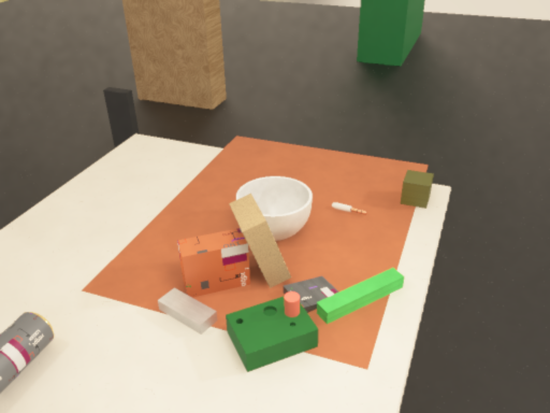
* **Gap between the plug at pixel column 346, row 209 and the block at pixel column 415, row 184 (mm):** 76
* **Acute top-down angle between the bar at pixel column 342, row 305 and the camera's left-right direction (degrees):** 32
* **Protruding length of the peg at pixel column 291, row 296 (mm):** 27
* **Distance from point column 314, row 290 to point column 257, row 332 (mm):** 139
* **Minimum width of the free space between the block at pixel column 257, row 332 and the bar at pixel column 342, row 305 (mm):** 27
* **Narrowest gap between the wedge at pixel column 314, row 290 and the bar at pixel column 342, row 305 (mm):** 8
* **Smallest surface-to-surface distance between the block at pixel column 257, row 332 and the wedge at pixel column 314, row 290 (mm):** 7
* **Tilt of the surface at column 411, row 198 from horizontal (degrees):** 90
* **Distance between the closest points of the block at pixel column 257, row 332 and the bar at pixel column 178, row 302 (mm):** 26
